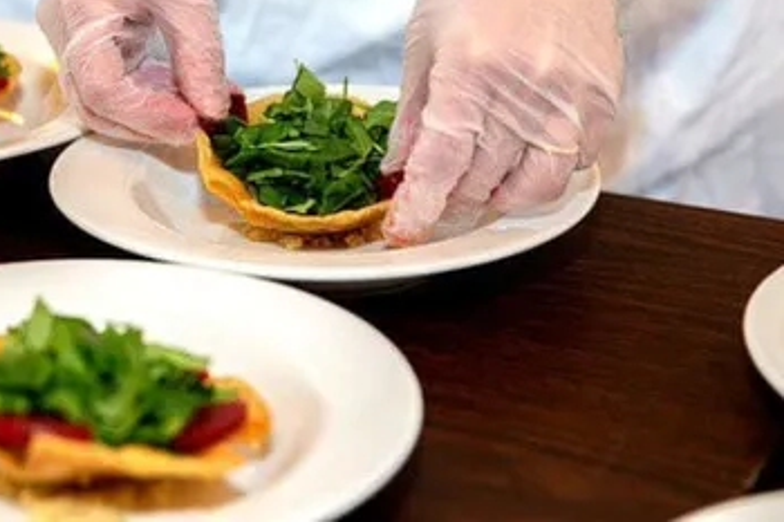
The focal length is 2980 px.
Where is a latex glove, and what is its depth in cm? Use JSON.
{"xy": [514, 48], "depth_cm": 126.5}
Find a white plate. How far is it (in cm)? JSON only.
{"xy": [211, 236], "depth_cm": 134.6}
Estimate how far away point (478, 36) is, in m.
1.265
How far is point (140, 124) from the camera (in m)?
1.379
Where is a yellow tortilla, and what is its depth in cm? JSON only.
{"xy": [90, 453], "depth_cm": 103.4}
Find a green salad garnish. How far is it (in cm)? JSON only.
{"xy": [86, 379], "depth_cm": 106.9}
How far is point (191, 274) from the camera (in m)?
1.216
